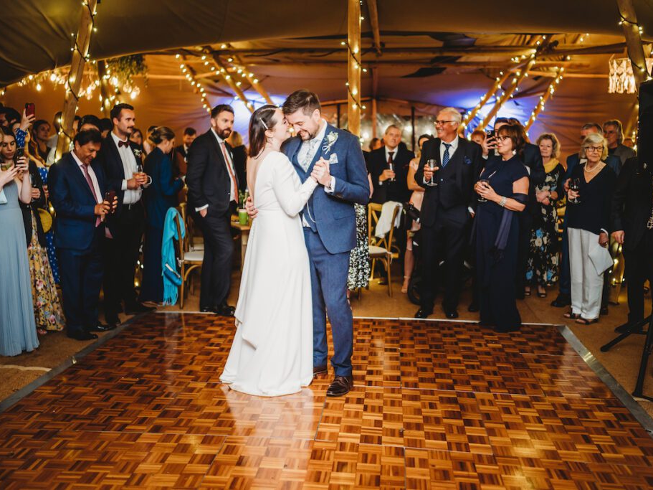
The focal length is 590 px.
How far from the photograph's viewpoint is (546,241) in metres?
6.02

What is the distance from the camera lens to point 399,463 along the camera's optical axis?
271cm

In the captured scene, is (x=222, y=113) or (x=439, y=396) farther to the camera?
(x=222, y=113)

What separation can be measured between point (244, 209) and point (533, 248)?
2952 millimetres

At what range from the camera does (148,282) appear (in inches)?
216

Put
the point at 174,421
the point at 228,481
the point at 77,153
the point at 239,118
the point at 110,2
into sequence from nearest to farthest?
the point at 228,481 → the point at 174,421 → the point at 77,153 → the point at 110,2 → the point at 239,118

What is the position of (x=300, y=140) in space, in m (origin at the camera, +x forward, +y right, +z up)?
(3.55, -0.15, 0.63)

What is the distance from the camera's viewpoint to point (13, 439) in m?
2.93

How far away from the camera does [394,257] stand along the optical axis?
6.42 meters

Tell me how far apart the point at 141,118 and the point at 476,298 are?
8333 millimetres

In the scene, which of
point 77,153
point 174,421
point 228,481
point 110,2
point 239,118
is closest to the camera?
point 228,481

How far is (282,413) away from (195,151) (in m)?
2.61

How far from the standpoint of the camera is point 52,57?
5007 millimetres

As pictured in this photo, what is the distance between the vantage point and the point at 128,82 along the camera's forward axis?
9507mm

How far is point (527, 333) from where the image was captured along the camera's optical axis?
4717mm

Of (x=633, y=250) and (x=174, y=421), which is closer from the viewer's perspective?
(x=174, y=421)

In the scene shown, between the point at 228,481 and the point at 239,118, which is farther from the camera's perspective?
the point at 239,118

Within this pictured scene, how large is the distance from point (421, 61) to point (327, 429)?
8.58 m

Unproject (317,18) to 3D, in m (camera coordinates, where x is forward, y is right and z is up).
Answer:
(6.45, -0.10, 2.47)

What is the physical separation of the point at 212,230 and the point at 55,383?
72.9 inches

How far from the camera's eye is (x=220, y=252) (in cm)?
513

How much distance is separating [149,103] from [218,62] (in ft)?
7.03

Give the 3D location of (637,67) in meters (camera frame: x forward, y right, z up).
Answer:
(4.46, 2.37, 1.35)
